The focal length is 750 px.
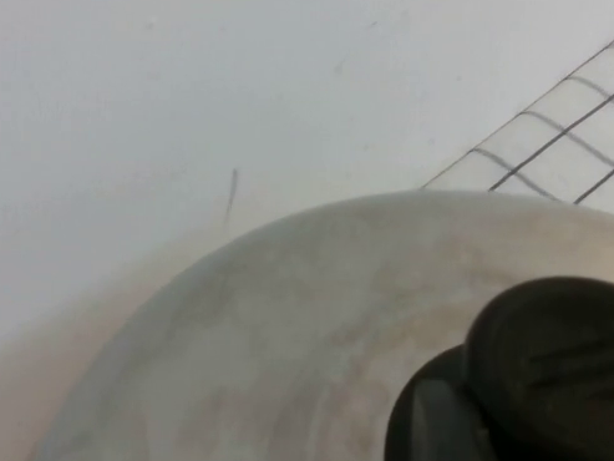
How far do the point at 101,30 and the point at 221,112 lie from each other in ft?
0.23

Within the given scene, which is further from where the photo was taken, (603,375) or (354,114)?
(354,114)

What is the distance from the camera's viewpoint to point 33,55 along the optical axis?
0.714ft

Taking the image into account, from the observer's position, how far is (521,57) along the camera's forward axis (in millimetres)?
435

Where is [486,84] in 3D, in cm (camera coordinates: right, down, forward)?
(9.9, -8.1, 42.2)

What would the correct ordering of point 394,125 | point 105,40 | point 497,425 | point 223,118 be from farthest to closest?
point 394,125 > point 223,118 > point 105,40 > point 497,425

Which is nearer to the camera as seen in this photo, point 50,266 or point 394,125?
point 50,266

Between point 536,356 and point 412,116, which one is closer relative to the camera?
point 536,356

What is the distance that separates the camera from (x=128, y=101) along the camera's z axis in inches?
9.89

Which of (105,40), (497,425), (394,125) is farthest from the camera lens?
(394,125)

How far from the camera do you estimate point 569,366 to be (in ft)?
0.38

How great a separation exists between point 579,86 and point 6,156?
1.234ft

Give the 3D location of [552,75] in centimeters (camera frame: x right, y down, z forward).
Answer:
(14.7, -9.3, 46.3)

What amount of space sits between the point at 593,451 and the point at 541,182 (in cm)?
40.1

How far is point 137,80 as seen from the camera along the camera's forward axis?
24.9 cm

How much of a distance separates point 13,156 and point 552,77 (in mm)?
340

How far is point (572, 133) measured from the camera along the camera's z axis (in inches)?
20.14

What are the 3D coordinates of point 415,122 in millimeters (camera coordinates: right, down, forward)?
(56, -56, 395)

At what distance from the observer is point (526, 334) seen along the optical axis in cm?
11.9

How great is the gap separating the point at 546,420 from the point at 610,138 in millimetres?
445

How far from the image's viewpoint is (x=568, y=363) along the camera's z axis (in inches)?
4.55

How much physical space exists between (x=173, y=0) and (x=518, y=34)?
245 millimetres

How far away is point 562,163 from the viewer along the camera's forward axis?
49.7 centimetres
